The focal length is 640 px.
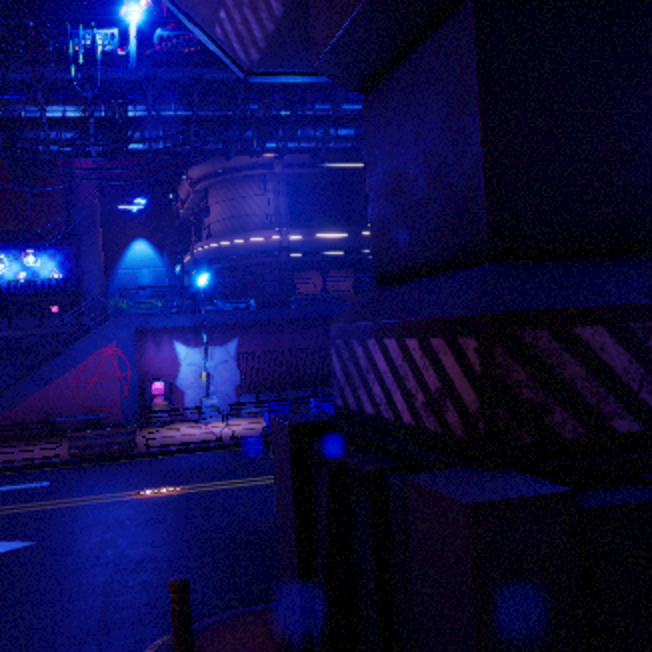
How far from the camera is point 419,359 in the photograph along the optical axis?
193 inches

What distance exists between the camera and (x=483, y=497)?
348cm

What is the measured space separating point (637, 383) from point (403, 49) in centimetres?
327

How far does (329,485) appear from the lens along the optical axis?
5149mm

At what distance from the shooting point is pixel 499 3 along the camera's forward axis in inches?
190

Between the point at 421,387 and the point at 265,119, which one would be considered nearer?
the point at 421,387

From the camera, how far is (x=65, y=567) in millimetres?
10403

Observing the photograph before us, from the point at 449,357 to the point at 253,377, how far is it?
2399cm

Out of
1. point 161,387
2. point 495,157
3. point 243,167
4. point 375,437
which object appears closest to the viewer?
point 495,157

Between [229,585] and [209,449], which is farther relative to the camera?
[209,449]

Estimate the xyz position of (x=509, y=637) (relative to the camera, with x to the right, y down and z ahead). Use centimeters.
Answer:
(91, 161, 342)

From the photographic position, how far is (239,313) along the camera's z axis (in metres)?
27.6

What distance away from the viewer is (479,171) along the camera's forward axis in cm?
480

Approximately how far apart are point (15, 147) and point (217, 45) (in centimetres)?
1466

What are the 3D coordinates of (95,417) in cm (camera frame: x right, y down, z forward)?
(-945, 373, 2474)

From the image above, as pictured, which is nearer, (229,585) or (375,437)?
(375,437)

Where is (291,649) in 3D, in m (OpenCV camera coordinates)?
(-0.41, 3.55, 6.91)

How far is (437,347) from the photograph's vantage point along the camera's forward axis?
4.65m

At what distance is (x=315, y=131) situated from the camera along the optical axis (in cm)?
2419

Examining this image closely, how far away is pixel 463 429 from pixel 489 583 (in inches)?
46.9

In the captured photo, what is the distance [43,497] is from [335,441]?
39.9 feet

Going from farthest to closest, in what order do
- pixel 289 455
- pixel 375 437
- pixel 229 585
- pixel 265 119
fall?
pixel 265 119
pixel 229 585
pixel 289 455
pixel 375 437

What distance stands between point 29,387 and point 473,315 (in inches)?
958
